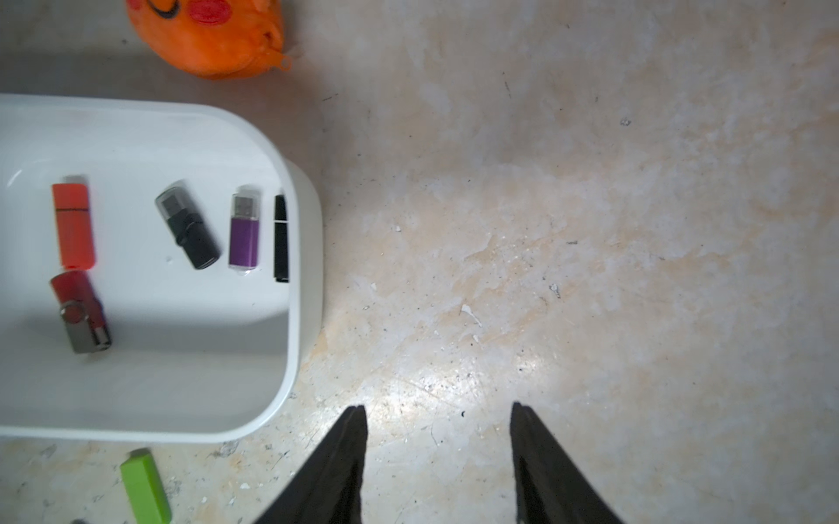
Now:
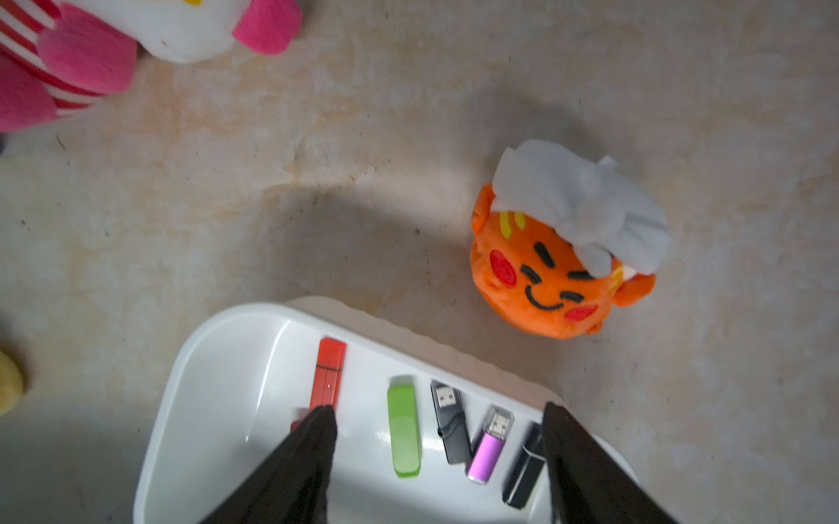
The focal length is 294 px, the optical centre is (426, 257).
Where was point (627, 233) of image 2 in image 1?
out of view
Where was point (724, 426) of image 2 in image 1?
[470, 146]
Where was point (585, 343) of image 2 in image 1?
[316, 104]
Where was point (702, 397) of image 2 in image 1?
[441, 123]
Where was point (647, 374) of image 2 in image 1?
[383, 116]
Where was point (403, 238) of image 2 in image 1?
[112, 52]
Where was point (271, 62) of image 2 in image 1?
out of view
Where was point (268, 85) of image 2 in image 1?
out of view
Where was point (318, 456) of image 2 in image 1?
on the gripper
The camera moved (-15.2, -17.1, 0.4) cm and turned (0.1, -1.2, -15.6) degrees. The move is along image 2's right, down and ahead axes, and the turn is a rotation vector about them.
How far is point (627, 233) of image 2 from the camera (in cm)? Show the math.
Same point in image 1: out of view, so can't triangulate
Depth by eye ≈ 12.8 cm
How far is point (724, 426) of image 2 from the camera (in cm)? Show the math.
Same point in image 1: (470, 146)
Lens distortion: small, but non-square pixels can throw off triangulation
Depth by eye ≈ 20.3 cm
